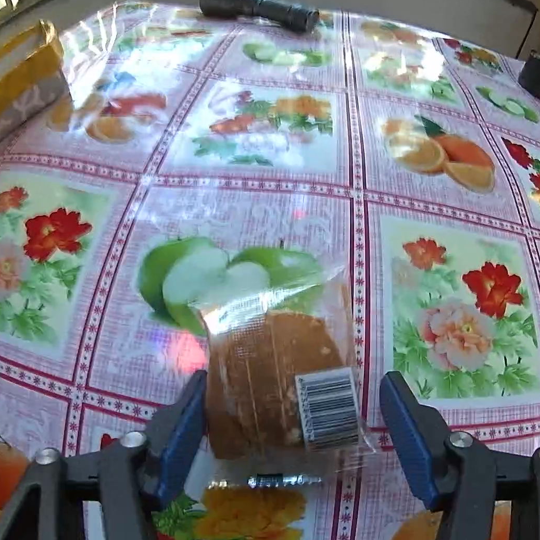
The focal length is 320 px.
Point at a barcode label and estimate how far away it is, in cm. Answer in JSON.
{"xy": [330, 406], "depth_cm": 9.9}
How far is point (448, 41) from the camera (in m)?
0.306
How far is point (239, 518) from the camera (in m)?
0.102
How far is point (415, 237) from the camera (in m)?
0.159
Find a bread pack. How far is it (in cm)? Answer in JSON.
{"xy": [276, 373], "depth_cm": 10.1}
